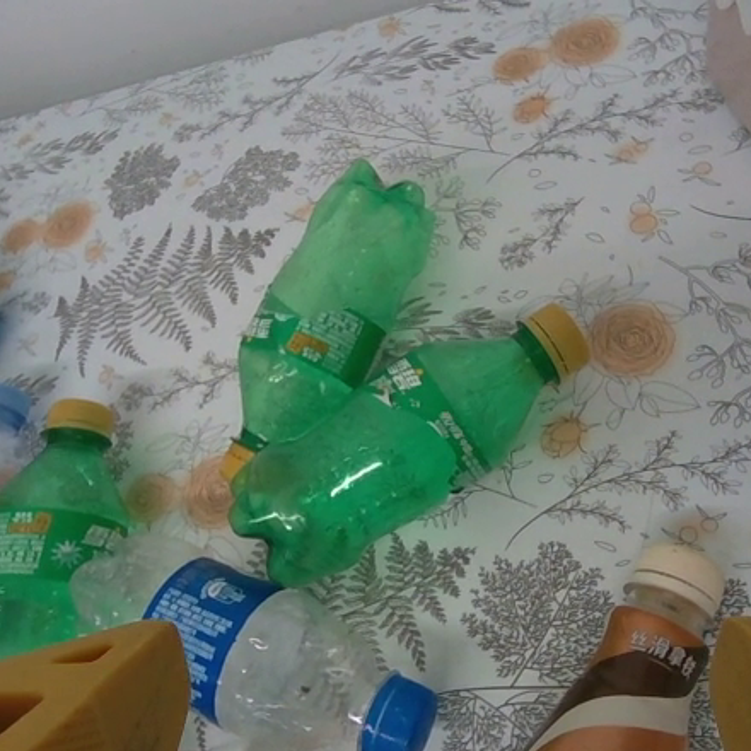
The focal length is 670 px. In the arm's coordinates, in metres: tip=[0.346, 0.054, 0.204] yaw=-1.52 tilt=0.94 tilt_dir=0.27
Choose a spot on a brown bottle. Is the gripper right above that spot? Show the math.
Brown bottle: pixel (625, 717)
Spot straight below the gripper: (576, 699)
Offset right in the image ≈ 0.015 m
Offset up in the image ≈ -0.006 m
Image right, in the arm's axes = (cos(yaw), sin(yaw)) = (cos(-1.52), sin(-1.52)) = (0.051, -0.999)
Image up, in the arm's axes = (-sin(yaw), cos(yaw)) = (0.999, 0.051)
Move = offset right × image right + offset up × image up = 0.015 × (0.051, -0.999) + (-0.006) × (0.999, 0.051) = (-0.005, -0.015) m
Goal = tip + move = (0.346, 0.054) + (-0.005, -0.015) = (0.341, 0.039) m
Length of the move = √((-0.005)² + (-0.015)²) = 0.016 m
Lined up (within 0.02 m)? 0.016 < 0.02, so yes
